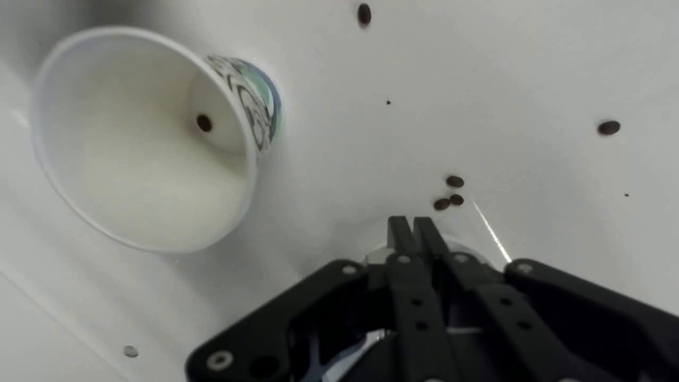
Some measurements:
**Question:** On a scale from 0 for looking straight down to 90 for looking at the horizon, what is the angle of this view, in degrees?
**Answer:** 22

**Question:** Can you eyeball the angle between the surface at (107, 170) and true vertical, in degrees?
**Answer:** 64

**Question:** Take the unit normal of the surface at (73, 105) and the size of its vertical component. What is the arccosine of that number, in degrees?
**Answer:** 38

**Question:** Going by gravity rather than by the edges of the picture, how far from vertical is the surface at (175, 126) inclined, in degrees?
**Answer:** 7

